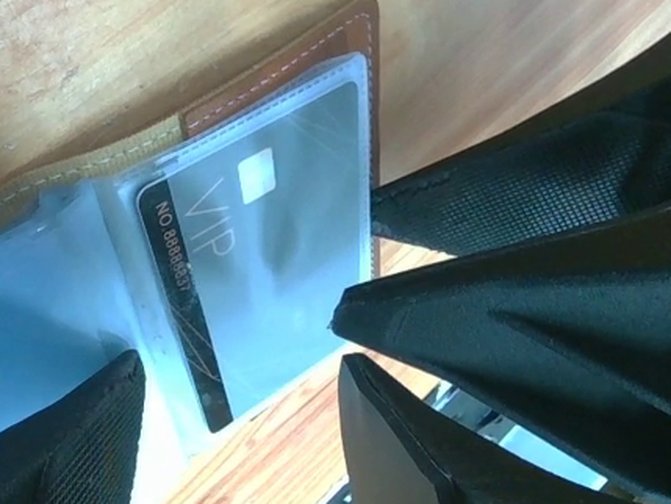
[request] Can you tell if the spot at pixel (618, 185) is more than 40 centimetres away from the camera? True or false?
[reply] false
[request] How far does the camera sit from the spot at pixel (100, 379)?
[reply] 11.5 centimetres
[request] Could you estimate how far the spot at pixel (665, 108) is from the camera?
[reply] 15.4 centimetres
